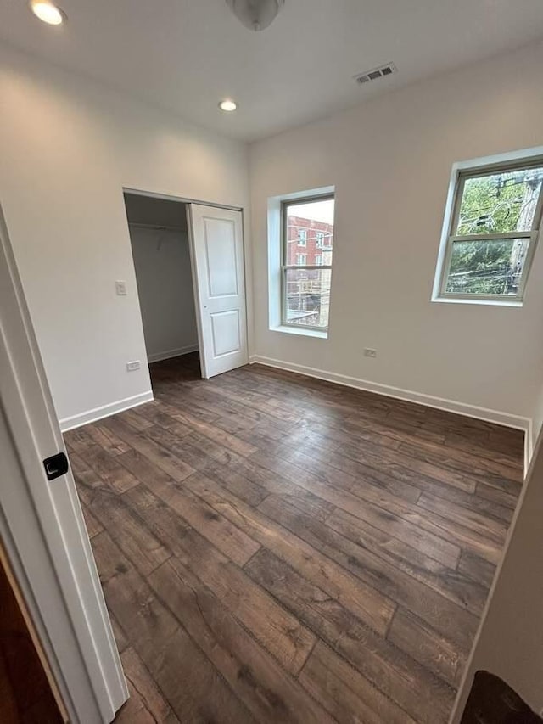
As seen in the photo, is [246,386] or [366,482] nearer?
[366,482]

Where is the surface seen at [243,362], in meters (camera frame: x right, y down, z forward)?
(-0.40, 0.00, 4.29)

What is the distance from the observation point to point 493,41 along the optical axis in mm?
1982

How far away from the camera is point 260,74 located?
2275 millimetres

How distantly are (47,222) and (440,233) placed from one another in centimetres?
326

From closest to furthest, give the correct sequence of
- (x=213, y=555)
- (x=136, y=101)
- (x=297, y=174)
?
(x=213, y=555) → (x=136, y=101) → (x=297, y=174)

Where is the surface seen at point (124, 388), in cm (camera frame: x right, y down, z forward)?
(-150, 27, 301)

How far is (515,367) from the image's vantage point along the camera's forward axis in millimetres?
2500

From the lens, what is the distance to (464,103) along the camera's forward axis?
7.57ft

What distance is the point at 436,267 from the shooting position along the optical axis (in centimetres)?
270

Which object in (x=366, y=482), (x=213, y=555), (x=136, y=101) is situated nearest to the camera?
(x=213, y=555)

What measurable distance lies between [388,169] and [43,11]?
8.56ft

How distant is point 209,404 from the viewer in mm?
3092

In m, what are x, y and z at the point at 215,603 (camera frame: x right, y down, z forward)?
(-0.24, 1.04, 1.28)

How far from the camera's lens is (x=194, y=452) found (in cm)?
229

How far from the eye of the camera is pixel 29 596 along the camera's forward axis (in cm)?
68

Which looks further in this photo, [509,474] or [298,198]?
[298,198]

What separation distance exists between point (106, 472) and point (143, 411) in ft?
3.08

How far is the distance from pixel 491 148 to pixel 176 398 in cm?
357

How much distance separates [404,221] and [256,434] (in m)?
2.37

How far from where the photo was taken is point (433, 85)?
2381 millimetres

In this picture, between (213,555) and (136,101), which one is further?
(136,101)

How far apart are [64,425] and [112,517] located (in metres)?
1.33
